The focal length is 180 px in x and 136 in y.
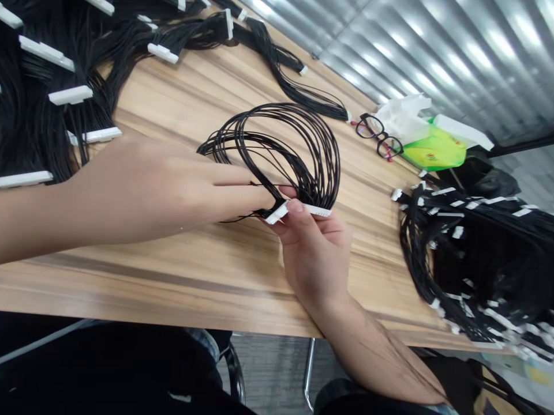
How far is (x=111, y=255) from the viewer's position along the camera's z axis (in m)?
0.12

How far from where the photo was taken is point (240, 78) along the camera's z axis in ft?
0.82

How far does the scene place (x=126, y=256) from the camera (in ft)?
0.43

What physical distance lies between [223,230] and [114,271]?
0.11 meters

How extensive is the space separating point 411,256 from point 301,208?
0.33 m

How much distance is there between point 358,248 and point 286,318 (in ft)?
0.56

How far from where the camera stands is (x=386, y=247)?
0.37 meters

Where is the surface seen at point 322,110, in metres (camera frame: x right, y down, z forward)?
(0.073, -0.221, 0.342)

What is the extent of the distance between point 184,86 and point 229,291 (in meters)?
0.32

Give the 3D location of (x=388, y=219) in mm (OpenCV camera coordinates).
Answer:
(191, 28, 393)

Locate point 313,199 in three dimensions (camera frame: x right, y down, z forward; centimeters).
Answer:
(2.9, -0.9, 16.8)

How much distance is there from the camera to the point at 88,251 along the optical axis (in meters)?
0.11

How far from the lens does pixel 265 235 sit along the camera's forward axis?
0.736 ft

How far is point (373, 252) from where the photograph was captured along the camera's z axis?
1.121 ft

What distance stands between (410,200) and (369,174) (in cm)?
10.3

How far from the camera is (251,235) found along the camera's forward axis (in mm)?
213

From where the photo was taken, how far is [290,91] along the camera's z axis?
30.6 centimetres
